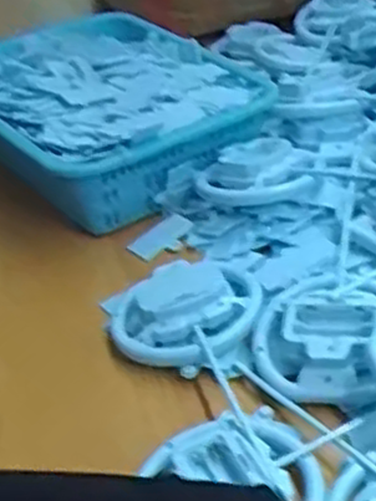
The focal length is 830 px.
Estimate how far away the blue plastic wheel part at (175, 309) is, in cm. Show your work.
Endpoints: (108, 315), (258, 315)
True span: about 10.5 cm
Span in pixels = 258 - 108 = 150 px
Depth = focal length * true span / span in pixels = 830 * 10.5 / 150 = 58.1 cm
